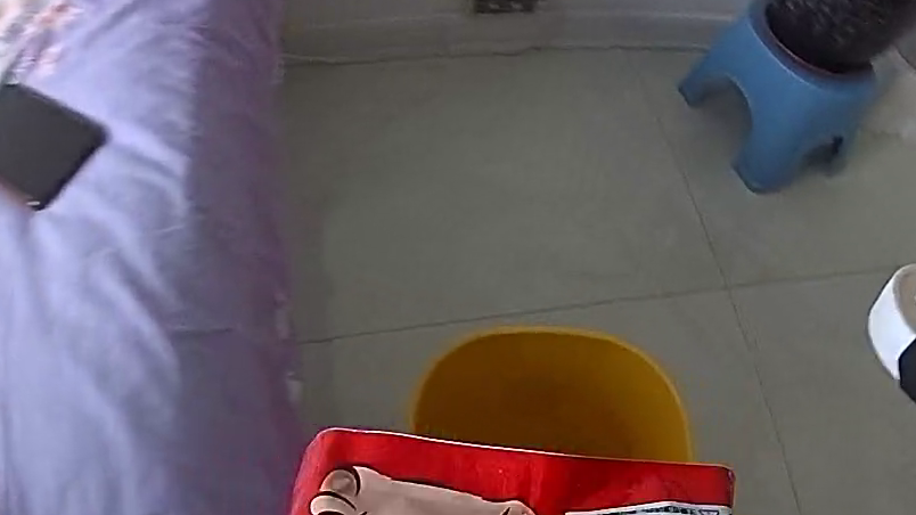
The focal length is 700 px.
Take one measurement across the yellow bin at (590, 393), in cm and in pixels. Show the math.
Physical size ≈ 19.6 cm
Opposite edges: (424, 377), (681, 402)
Size in the image = √((681 − 424)² + (402 − 377)²) = 258 px
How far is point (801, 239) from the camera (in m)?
1.075
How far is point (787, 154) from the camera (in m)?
1.036
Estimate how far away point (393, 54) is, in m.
1.126
